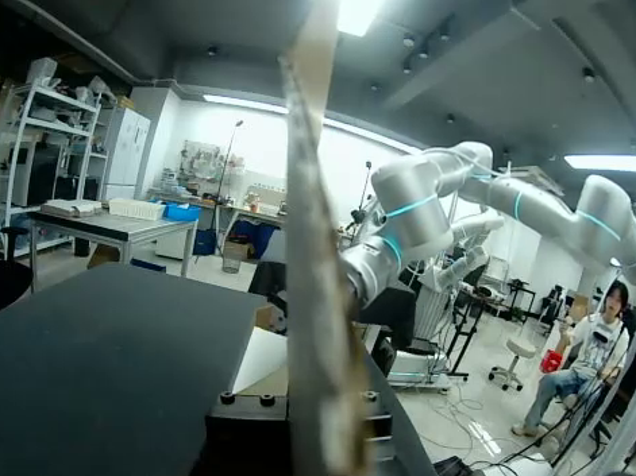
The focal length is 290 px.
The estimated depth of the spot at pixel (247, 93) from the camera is 390 cm.
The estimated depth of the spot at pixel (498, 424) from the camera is 134 cm.
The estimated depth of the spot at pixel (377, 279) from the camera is 46 cm.
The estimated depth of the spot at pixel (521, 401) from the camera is 166 cm.
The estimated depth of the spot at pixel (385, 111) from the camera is 432 cm.
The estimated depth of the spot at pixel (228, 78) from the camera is 380 cm.
